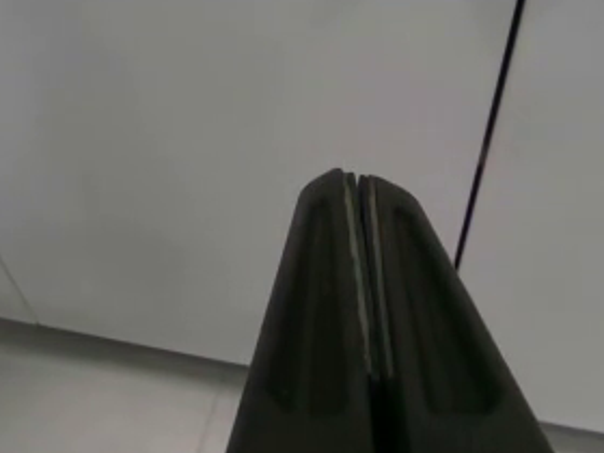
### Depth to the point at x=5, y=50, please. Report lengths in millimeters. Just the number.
450

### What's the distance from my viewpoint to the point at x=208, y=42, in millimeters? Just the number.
417

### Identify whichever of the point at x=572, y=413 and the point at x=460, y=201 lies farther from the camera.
point at x=572, y=413

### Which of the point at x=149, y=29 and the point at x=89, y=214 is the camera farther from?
point at x=89, y=214

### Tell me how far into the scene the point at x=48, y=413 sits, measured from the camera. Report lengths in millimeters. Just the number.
787

